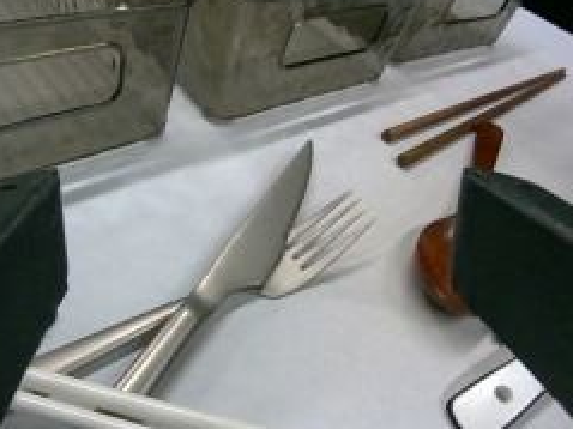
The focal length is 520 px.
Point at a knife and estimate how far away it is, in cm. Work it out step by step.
Pixel: (240, 269)
Endpoints: (212, 264), (244, 289)
Size in pixels = √((244 - 212)² + (289 - 264)²) = 41 px
True size ≈ 1.6 cm
Depth = focal length · true size / size in pixels = 520 · 1.6 / 41 = 20.3 cm
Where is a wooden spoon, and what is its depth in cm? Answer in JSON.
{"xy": [439, 231], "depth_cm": 24.2}
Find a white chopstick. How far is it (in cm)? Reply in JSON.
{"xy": [173, 427], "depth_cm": 16.6}
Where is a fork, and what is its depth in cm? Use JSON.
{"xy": [322, 238], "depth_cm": 24.2}
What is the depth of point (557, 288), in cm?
7.3
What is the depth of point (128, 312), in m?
0.193
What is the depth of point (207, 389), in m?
0.178
